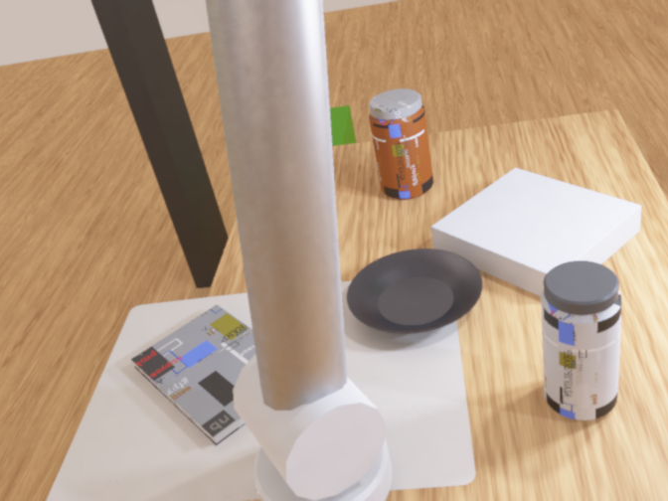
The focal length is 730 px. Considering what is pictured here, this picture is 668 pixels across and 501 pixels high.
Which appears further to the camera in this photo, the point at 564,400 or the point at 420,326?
the point at 420,326

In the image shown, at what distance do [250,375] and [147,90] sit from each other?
1.729m

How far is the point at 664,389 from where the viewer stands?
70.8 cm

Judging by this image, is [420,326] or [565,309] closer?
[565,309]

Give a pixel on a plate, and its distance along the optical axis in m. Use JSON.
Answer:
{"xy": [415, 290], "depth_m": 0.896}

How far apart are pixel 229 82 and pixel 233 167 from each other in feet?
0.207

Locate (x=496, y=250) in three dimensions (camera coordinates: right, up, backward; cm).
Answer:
(19.4, 0.1, -87.6)

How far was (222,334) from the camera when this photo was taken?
880 mm

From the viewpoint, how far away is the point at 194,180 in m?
2.494

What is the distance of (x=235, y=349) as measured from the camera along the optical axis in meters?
0.853

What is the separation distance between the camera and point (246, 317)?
92.1 cm

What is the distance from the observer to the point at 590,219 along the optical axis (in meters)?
0.892

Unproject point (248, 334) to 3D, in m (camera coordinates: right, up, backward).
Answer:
(-0.102, -0.100, -0.871)

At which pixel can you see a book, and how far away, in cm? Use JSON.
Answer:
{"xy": [202, 370], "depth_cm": 83.4}

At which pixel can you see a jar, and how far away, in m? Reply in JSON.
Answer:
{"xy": [581, 339], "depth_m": 0.632}

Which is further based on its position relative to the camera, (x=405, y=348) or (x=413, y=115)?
(x=413, y=115)

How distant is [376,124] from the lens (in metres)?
1.024

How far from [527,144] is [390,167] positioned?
9.78 inches

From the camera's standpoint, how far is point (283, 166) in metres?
0.484

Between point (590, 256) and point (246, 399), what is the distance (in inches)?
17.74
